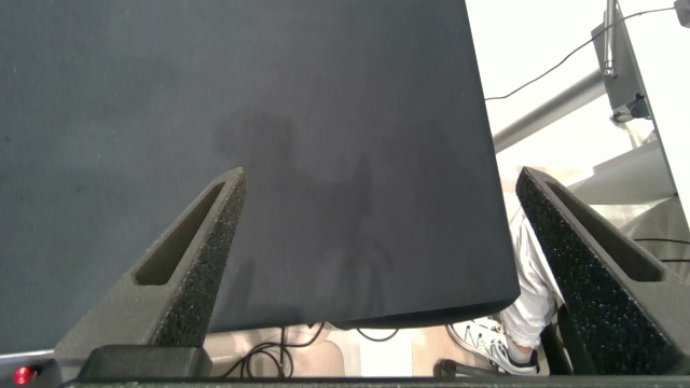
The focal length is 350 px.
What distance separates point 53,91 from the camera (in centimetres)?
26.1

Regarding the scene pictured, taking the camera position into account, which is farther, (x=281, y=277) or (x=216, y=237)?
(x=281, y=277)

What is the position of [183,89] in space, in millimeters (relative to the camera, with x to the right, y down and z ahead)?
(-138, -87, 289)

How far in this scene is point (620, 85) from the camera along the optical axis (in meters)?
0.625

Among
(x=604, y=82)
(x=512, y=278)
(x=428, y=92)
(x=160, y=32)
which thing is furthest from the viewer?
(x=604, y=82)

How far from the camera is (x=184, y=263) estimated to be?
0.270 ft

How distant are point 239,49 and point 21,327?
10.15 inches

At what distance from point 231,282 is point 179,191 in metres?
0.081

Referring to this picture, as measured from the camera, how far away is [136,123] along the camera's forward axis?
272mm

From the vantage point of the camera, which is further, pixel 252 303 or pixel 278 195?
pixel 278 195

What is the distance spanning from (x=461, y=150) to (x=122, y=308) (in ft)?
1.090

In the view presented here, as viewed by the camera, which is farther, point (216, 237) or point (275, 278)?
point (275, 278)

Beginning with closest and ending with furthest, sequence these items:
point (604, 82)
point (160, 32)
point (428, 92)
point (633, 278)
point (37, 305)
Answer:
point (633, 278) → point (37, 305) → point (160, 32) → point (428, 92) → point (604, 82)

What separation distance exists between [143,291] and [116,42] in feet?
0.963

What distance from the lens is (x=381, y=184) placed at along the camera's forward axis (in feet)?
1.044

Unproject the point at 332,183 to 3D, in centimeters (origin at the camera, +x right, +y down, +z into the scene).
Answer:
(-1.5, -0.9, 30.6)

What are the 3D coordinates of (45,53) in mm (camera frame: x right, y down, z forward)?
(-232, -108, 266)

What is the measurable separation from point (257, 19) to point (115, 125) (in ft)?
0.511

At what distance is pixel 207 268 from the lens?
9.2 centimetres

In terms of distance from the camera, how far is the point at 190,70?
0.967 ft

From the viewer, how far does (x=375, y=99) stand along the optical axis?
1.114 ft

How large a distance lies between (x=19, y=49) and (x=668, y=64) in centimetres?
80.0

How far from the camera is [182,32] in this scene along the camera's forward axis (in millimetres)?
302
